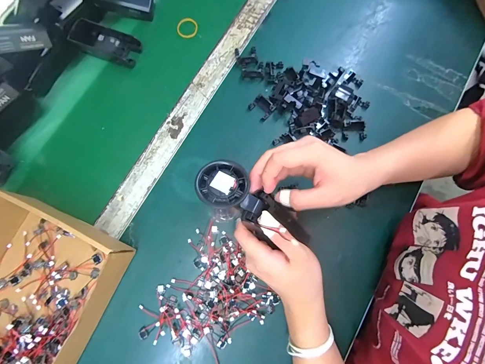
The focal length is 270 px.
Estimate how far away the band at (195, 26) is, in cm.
45.9
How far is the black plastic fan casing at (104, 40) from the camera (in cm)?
44.0
